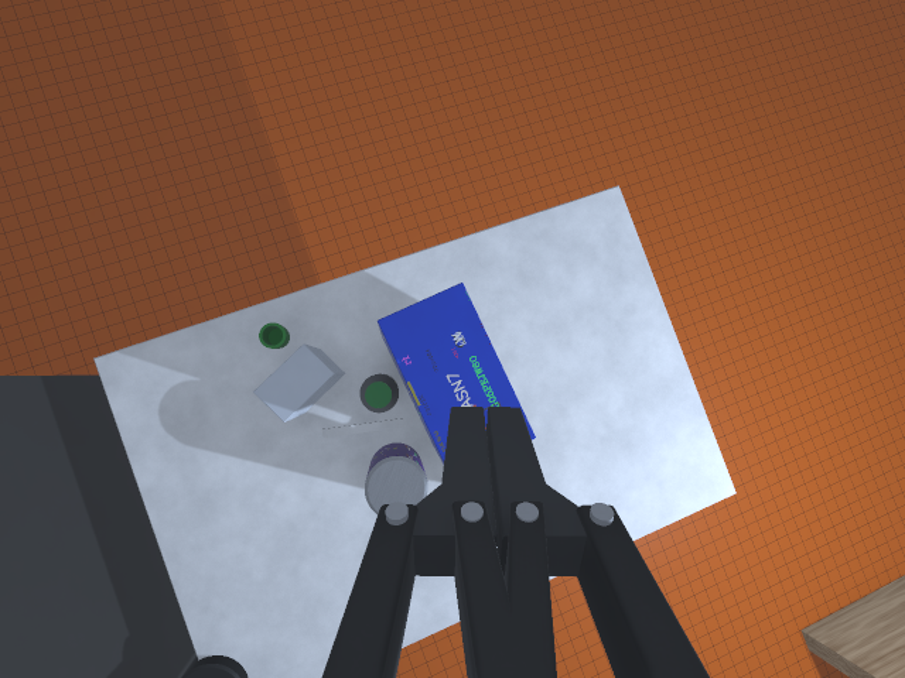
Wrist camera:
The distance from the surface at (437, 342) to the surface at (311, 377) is 171 mm.
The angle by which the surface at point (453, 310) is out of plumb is 90 degrees.
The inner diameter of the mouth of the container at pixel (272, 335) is 27 mm.
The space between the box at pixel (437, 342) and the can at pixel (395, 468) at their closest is 24 mm.
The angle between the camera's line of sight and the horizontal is 81 degrees.
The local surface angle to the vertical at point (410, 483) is 90 degrees.
